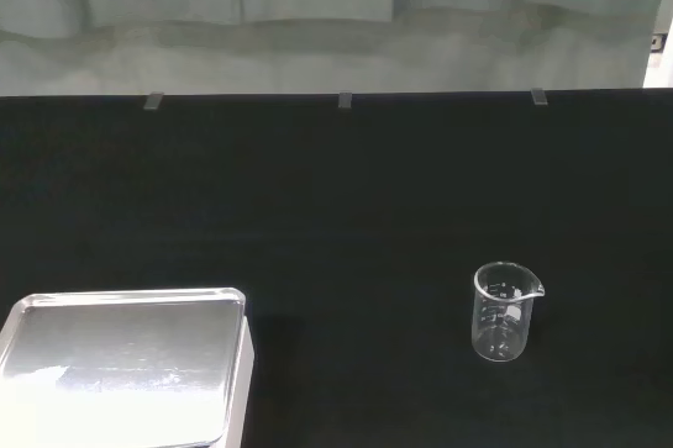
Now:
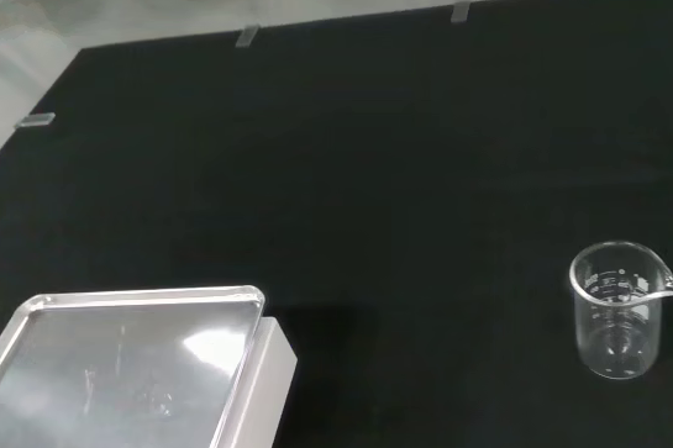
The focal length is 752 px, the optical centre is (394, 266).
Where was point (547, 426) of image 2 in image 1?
[456, 394]
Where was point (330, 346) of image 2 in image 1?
[277, 344]
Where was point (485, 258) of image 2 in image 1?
[394, 282]
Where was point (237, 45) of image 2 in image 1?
[145, 108]
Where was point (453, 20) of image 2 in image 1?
[340, 107]
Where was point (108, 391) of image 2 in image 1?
[117, 365]
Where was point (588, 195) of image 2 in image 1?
[464, 240]
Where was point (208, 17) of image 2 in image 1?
[89, 83]
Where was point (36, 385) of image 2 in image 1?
[45, 363]
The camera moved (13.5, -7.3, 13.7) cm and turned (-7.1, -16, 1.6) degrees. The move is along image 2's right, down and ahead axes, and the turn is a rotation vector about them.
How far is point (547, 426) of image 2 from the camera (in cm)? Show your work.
Match in image 1: (456, 394)
Lens distortion: small
Without the rotation = (456, 394) rotated by (7.1, 16, -1.6) degrees = (679, 299)
Parallax in x = 679 - 547 = 132 px
Pixels from centre = 679 - 394 = 285 px
Depth = (focal length · move right - pixels from centre · move ahead) / parallax = (752 · 13.5 - 285 · 13.7) / 132 = (10152 - 3904.5) / 132 = 6247.5 / 132 = 47.3 cm
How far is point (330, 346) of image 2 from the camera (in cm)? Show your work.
Match in image 1: (277, 344)
Lens distortion: small
Without the rotation = (277, 344) rotated by (7.1, 16, -1.6) degrees = (490, 250)
Parallax in x = 490 - 330 = 160 px
Pixels from centre = 490 - 394 = 96 px
Depth = (focal length · move right - pixels from centre · move ahead) / parallax = (752 · 13.5 - 96 · 13.7) / 160 = (10152 - 1315.2) / 160 = 8836.8 / 160 = 55.2 cm
